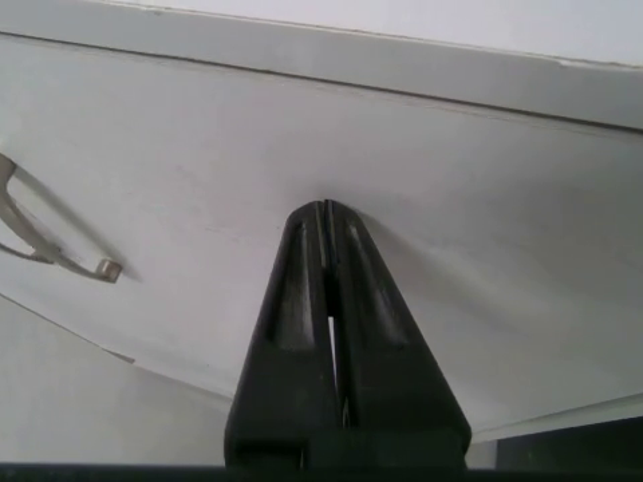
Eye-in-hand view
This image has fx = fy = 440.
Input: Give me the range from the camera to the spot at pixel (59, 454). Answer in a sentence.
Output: The range from the camera to the spot at pixel (59, 454) is 0.76 m.
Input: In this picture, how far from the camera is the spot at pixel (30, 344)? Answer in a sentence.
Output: The range from the camera to the spot at pixel (30, 344) is 0.86 m.
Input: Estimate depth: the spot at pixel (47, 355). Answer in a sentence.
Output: From where the picture was taken, the spot at pixel (47, 355) is about 0.84 m away.
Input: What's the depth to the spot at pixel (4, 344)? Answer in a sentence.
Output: The spot at pixel (4, 344) lies at roughly 0.86 m from the camera.
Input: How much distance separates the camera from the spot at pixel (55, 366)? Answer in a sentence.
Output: The depth of the spot at pixel (55, 366) is 0.83 m.
